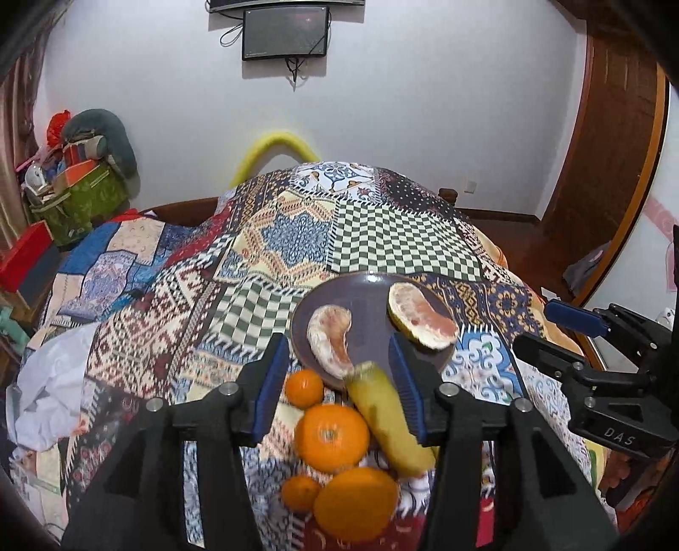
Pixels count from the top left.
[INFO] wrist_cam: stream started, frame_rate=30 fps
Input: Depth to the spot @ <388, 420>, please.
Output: It's about 18.5 cm away.
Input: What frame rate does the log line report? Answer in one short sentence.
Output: The log reports a frame rate of 30 fps.
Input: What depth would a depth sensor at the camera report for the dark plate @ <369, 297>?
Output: It's about 34.2 cm away.
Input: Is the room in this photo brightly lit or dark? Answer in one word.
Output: Bright
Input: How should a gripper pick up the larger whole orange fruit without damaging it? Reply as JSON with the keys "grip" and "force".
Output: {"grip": "close evenly on opposite sides around its middle", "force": "gentle, just enough to stop it slipping"}
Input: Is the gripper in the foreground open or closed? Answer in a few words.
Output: It is open.
